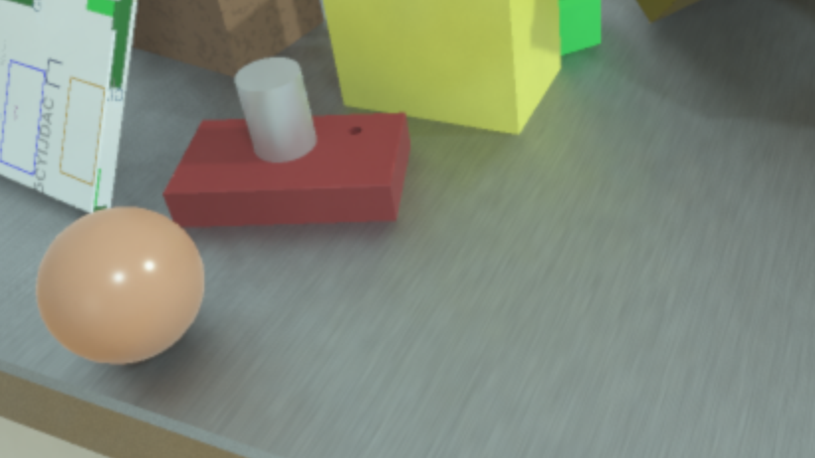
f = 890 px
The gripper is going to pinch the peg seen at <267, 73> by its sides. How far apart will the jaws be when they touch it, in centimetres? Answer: 2.0
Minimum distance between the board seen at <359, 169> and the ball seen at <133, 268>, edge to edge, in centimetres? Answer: 2.6
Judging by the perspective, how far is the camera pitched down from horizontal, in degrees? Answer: 40
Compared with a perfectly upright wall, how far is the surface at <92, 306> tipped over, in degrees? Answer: 29
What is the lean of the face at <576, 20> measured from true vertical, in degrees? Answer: 0
